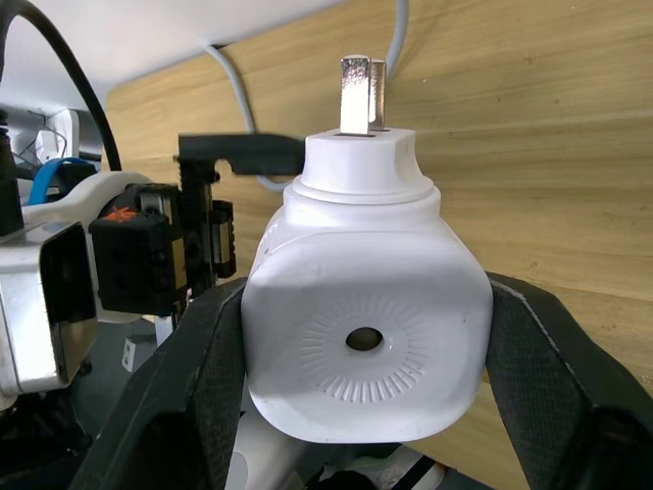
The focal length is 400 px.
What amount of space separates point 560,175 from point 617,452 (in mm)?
185

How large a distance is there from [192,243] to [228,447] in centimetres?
11.3

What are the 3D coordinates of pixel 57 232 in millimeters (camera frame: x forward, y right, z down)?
(124, -86, -5)

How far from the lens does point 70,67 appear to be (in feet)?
0.660

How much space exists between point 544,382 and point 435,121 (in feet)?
0.703

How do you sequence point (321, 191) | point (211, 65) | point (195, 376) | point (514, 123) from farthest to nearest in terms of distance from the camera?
point (211, 65)
point (514, 123)
point (321, 191)
point (195, 376)

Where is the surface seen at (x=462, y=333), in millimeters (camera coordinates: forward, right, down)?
(87, 29, 19)

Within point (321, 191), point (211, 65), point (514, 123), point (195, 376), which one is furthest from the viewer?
point (211, 65)

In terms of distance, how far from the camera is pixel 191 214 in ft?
0.560

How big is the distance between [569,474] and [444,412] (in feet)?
0.107

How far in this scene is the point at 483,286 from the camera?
0.276 feet

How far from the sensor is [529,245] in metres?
0.221

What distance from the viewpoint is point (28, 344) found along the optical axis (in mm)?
105

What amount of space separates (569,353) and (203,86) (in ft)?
1.432

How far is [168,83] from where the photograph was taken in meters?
0.468

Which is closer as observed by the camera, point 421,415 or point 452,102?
point 421,415

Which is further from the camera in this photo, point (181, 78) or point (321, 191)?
point (181, 78)

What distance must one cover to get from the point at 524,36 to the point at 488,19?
0.025 m

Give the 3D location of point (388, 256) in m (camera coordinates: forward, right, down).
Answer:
(0.080, 0.012, 0.002)

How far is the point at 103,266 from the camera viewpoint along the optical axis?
0.459ft

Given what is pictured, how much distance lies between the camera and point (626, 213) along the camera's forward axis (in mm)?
192

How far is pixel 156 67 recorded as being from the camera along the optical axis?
0.478 m

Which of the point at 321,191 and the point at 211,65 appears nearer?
the point at 321,191
